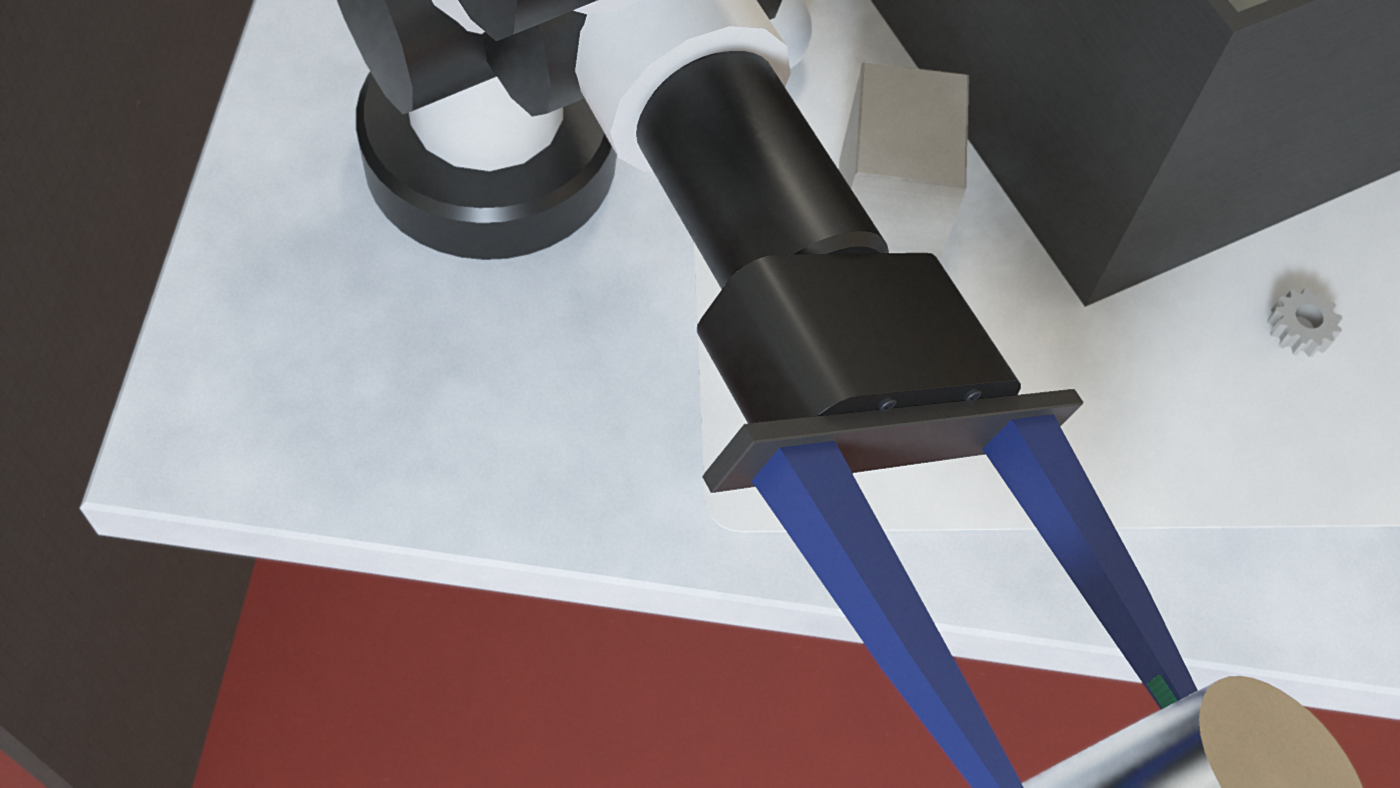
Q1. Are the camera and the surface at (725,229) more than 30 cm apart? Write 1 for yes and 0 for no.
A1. 1

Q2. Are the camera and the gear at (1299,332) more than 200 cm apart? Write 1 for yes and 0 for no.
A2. 0

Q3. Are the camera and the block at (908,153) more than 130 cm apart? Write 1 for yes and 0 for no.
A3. 0

